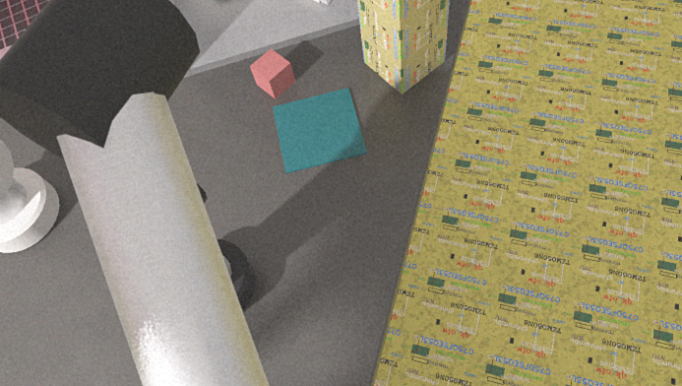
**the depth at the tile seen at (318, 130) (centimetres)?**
66.8

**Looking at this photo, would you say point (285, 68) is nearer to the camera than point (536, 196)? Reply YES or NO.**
YES.

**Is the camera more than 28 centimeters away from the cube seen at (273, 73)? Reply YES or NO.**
YES.

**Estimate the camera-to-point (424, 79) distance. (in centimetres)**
68.8

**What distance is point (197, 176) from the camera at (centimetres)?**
66.1

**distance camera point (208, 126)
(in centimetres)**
69.2

